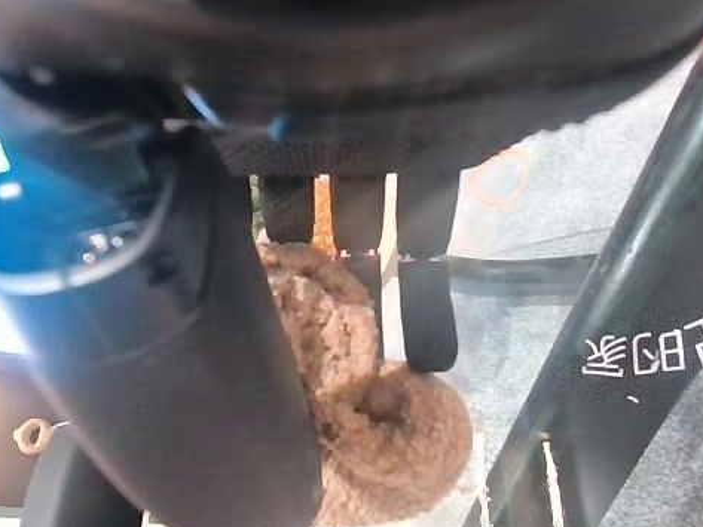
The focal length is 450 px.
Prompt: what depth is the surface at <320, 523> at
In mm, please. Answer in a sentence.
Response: The surface at <320, 523> sits 96 millimetres from the camera.

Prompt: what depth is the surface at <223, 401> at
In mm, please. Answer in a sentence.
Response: The surface at <223, 401> sits 66 millimetres from the camera.

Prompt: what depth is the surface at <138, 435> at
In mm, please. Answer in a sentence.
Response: The surface at <138, 435> sits 63 millimetres from the camera.

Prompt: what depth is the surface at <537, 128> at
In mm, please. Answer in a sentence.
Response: The surface at <537, 128> sits 65 millimetres from the camera.

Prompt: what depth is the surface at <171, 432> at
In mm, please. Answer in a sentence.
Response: The surface at <171, 432> sits 65 millimetres from the camera.

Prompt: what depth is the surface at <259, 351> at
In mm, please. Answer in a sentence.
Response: The surface at <259, 351> sits 68 millimetres from the camera.

